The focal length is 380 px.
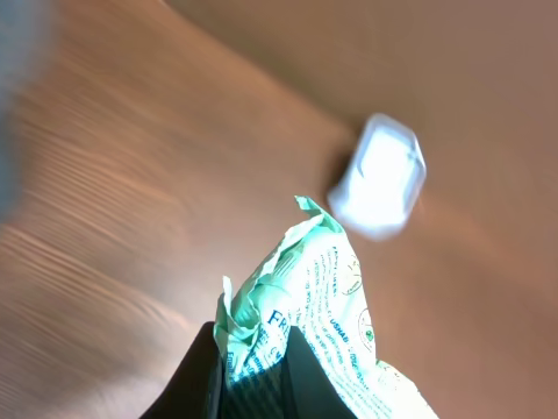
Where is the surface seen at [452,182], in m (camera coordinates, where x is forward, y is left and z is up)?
(0.654, -0.288, 0.046)

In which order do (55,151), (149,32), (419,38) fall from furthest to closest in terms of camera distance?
(149,32), (419,38), (55,151)

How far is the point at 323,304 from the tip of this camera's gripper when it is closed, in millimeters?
23

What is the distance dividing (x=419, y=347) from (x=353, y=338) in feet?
1.723

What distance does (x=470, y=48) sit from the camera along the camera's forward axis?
1.510ft

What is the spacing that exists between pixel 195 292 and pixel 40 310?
169 millimetres

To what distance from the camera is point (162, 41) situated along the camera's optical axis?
531 mm

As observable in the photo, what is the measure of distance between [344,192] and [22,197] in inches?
15.76

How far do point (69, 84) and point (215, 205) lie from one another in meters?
0.241

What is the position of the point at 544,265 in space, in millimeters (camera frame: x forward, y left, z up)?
(746, -496, -106)

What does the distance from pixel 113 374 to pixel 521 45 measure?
22.49 inches

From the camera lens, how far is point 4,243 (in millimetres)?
377

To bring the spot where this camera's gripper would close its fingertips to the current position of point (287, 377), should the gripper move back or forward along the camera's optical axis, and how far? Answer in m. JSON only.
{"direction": "back", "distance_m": 0.029}

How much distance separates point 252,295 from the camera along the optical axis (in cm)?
8.7

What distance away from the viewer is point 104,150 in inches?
17.77

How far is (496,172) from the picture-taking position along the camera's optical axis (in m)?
0.601

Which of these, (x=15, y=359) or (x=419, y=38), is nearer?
(x=15, y=359)

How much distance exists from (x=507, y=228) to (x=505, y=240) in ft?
0.101

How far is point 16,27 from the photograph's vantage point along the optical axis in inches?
17.58

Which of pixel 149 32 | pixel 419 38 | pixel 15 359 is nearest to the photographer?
pixel 15 359

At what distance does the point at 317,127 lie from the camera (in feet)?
1.993

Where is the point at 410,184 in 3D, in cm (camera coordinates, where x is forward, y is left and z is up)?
(55.0, -18.5, 3.5)

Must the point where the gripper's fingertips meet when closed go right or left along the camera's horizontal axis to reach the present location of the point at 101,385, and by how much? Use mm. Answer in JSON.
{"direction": "left", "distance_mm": 178}

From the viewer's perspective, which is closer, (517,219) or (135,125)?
(135,125)

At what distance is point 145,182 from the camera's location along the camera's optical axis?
46.3 centimetres

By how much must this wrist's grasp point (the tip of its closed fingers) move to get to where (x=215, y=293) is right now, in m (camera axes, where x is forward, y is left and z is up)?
(0.367, 0.069, -0.070)
